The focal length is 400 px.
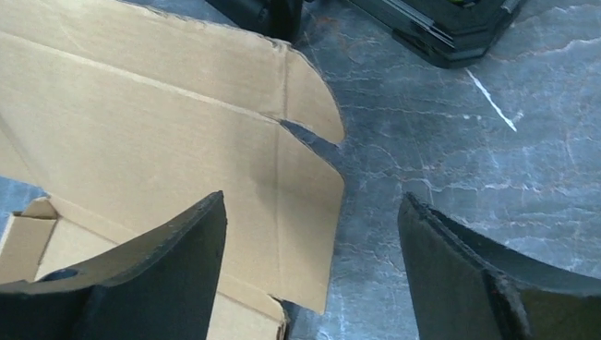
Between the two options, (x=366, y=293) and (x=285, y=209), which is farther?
(x=366, y=293)

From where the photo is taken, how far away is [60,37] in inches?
6.39

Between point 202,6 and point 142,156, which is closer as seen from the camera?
point 142,156

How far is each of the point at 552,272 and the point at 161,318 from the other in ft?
0.266

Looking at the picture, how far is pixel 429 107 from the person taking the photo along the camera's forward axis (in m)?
0.237

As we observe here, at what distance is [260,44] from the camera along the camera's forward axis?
123 millimetres

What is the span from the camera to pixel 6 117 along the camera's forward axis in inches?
9.01

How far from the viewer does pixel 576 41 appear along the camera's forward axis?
0.215 m

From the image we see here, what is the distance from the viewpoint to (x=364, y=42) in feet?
0.819

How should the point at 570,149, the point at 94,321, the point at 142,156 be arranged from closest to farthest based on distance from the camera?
the point at 94,321 < the point at 142,156 < the point at 570,149

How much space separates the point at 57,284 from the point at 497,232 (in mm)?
217

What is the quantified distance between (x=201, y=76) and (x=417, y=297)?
0.339 ft

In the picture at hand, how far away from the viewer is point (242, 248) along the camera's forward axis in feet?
0.691

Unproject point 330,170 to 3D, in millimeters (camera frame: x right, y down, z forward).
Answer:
(11, 0, 142)

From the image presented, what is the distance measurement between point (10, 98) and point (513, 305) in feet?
0.802

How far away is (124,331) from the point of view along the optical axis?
7.2 cm

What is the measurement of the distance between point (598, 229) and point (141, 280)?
231 mm

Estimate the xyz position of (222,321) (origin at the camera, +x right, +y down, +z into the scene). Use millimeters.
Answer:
(-50, 98, 266)

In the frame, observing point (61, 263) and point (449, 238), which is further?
point (61, 263)

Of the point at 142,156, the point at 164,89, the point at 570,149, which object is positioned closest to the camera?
the point at 164,89

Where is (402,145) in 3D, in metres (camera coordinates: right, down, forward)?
(0.062, -0.015, 0.240)

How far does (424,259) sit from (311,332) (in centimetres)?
15.9

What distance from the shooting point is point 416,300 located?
12.3cm
